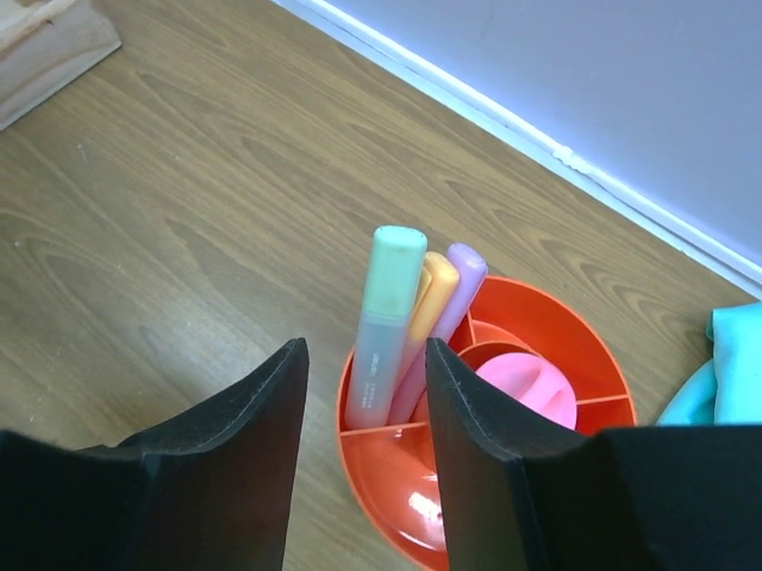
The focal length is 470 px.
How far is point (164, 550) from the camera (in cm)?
6.0
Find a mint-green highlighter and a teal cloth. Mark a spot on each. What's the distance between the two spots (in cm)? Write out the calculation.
Mint-green highlighter: pixel (398, 252), depth ≈ 19.9 cm
Teal cloth: pixel (723, 391), depth ≈ 30.1 cm
Offset across the image ≈ 23.1 cm
Depth offset = 30.1 - 19.9 = 10.2 cm
Distance = sqrt(offset across the image^2 + depth offset^2) = sqrt(23.1^2 + 10.2^2) = 25.3 cm
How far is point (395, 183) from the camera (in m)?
0.387
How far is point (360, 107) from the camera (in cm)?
41.5
